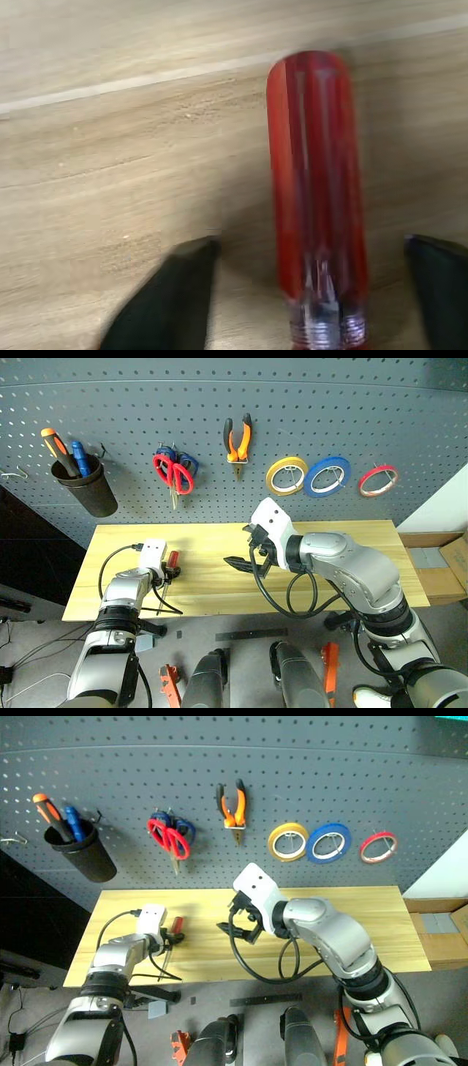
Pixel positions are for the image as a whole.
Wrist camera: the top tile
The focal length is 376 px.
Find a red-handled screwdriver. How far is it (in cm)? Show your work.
Pixel: (318, 204)
Edge pixels: (277, 237), (362, 230)
Apparent span = sqrt((362 - 277)^2 + (237 - 230)^2) = 85 px
Physical span ≈ 2.2 cm
Depth = focal length * physical span / apparent span = 376 * 2.2 / 85 = 9.7 cm
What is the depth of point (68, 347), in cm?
11.5
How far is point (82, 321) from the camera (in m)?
0.115
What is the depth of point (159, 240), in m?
0.114
